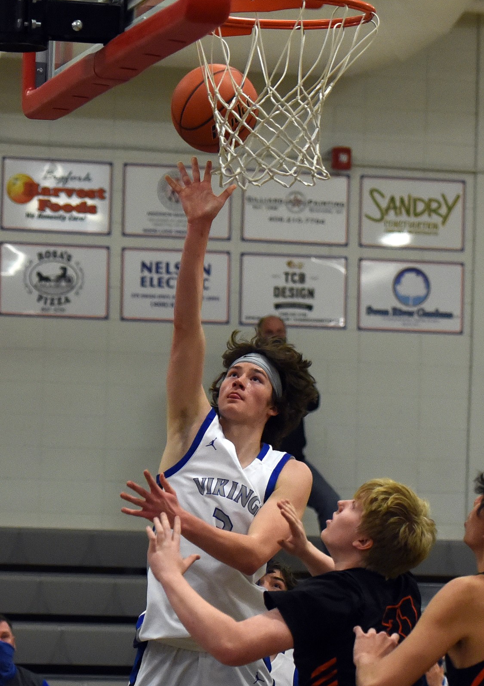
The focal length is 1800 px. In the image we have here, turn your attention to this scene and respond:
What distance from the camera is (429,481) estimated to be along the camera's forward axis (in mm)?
14063

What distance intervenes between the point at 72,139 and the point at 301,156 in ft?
22.9

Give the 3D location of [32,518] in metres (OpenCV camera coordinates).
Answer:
(-1.55, 1.30, 13.36)

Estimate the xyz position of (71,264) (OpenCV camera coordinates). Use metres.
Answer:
(-1.29, -0.60, 13.67)

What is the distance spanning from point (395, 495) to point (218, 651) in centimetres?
78

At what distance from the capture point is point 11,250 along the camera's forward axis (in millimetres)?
13579

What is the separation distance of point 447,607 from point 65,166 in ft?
33.2

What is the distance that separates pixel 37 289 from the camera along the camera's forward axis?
13580 mm

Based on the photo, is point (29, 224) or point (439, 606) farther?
point (29, 224)

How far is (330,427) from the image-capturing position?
45.5ft

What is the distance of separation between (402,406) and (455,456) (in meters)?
0.59

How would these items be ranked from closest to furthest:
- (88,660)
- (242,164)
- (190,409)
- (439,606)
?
(439,606) → (190,409) → (242,164) → (88,660)

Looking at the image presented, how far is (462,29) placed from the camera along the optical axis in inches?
565

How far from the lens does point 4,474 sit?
13388 mm

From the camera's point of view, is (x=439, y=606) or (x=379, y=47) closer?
(x=439, y=606)

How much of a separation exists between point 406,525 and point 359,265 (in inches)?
382

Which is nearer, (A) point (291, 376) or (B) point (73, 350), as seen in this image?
(A) point (291, 376)

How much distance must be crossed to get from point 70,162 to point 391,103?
2580 mm

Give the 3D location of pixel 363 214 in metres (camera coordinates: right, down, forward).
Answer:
(0.95, -1.01, 14.11)

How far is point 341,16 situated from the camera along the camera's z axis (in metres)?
8.14

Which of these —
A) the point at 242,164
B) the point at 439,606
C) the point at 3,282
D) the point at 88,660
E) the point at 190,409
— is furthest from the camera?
the point at 3,282

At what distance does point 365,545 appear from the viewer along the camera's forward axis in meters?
4.45

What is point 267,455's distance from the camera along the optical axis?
5735 mm
